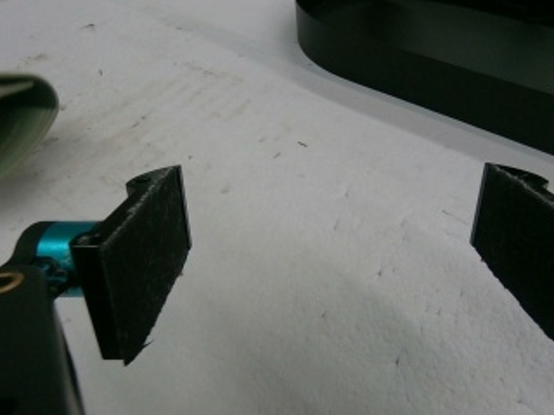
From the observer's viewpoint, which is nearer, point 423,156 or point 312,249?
point 312,249

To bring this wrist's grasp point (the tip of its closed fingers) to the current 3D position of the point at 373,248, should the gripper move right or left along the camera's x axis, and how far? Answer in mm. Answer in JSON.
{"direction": "right", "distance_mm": 22}

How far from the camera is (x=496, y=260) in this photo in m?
0.094

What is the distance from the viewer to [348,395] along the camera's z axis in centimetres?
11.4

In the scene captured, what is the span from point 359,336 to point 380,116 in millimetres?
124

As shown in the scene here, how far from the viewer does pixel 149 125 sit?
0.215 m

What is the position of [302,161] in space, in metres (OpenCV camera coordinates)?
(0.013, -0.022, 0.184)

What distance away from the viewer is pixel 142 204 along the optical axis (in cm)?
8.5

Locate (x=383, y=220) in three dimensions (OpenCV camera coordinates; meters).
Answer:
(0.045, 0.005, 0.156)

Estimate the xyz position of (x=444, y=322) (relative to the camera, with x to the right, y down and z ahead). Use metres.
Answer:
(0.057, 0.040, 0.125)

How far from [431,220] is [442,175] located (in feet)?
0.095

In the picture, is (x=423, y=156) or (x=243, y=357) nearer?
(x=243, y=357)

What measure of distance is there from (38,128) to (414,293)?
195mm

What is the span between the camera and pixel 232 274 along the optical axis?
0.147m

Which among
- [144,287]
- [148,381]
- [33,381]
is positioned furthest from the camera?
[148,381]

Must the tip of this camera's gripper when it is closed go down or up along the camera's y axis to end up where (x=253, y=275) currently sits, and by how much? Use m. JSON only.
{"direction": "down", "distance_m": 0.020}

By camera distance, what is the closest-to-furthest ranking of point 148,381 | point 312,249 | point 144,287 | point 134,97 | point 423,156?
point 144,287
point 148,381
point 312,249
point 423,156
point 134,97

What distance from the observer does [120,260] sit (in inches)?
2.92

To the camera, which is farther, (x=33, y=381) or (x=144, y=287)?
(x=144, y=287)

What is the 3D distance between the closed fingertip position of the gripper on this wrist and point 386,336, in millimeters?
45

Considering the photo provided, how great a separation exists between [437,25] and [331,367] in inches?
10.13

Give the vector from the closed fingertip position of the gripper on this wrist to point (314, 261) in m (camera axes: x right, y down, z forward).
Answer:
(-0.001, 0.015, 0.035)

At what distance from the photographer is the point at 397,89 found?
0.686 ft

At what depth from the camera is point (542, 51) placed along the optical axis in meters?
0.235

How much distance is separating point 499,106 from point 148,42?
0.240 meters

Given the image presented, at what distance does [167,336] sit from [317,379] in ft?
0.177

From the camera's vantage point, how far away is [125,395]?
0.399ft
